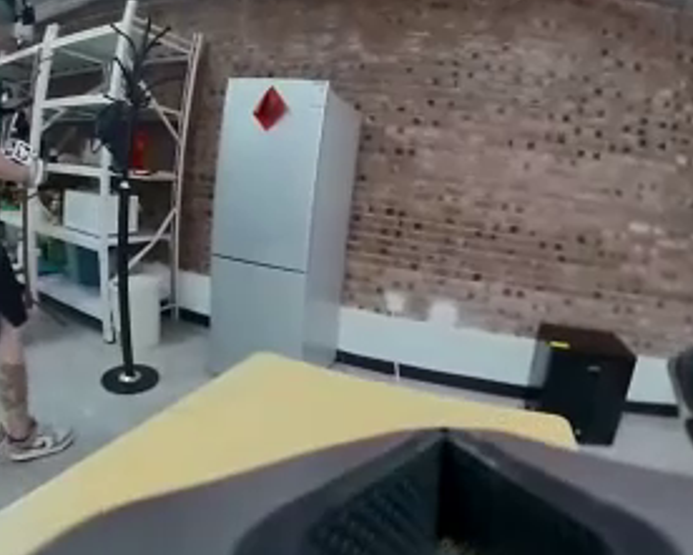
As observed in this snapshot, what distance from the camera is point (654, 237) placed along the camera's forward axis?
156.8cm

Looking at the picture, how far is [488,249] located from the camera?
1.928m

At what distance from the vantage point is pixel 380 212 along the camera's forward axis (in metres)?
2.118

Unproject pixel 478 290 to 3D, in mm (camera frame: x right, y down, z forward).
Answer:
(717, 77, 1988)

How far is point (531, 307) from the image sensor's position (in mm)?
1894

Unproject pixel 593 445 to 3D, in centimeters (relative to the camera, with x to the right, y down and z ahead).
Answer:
(113.2, 84.4, 149.1)

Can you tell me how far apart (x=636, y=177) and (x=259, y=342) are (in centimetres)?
210.9

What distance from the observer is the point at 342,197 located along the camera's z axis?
77.75 inches

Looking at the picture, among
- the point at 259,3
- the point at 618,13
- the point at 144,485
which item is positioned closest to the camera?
the point at 144,485

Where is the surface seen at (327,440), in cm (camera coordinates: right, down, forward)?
(-3.2, 23.1, 52.8)

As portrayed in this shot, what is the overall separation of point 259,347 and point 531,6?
230.1 centimetres

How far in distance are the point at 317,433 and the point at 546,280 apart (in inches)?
67.40

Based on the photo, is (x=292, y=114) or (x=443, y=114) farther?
(x=443, y=114)

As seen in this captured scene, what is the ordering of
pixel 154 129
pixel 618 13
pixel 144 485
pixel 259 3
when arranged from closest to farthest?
pixel 144 485, pixel 618 13, pixel 259 3, pixel 154 129

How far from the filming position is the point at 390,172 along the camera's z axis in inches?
80.84

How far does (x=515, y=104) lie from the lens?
1726 millimetres

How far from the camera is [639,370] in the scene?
171.1 cm

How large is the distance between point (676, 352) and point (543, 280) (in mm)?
920

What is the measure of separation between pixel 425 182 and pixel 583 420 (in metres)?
1.471

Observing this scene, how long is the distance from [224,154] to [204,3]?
1567 millimetres

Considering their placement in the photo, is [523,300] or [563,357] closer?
[563,357]

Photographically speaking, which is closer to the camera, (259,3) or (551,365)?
(551,365)

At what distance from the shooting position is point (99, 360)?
2043 millimetres
